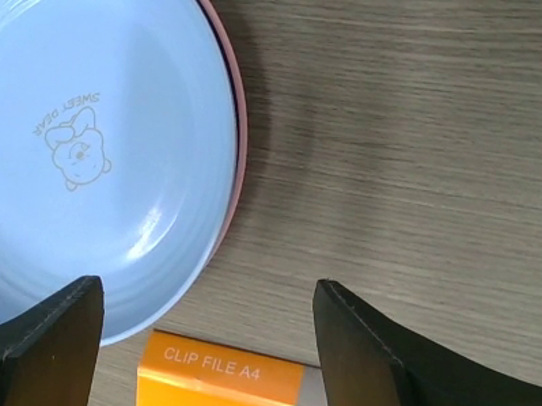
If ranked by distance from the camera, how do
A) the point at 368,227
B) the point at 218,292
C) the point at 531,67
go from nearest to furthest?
the point at 531,67 → the point at 368,227 → the point at 218,292

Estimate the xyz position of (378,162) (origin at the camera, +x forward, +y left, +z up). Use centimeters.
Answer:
(24.2, -4.7, 1.8)

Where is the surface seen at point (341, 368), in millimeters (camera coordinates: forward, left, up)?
(119, -15, -37)

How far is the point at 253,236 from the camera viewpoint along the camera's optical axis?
0.859 ft

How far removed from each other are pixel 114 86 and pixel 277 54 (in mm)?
80

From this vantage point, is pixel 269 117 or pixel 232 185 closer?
pixel 232 185

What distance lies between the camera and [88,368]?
128 mm

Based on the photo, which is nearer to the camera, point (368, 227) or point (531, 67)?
point (531, 67)

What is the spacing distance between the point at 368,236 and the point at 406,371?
165mm

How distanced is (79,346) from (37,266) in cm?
17.6

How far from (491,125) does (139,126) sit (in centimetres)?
15.6

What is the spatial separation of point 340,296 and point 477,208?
12.9cm

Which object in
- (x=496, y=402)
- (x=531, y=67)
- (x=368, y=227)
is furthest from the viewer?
(x=368, y=227)

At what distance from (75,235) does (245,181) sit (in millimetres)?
94

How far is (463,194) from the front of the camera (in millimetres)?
235

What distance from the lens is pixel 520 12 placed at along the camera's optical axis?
22.0cm

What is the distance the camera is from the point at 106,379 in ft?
0.975

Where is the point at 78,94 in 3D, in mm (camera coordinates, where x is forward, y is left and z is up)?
(262, 97, 55)

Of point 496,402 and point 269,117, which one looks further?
point 269,117

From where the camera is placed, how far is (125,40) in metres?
0.251

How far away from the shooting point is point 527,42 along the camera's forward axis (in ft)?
0.725

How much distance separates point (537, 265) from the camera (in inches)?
9.10

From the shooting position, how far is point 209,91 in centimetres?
23.6
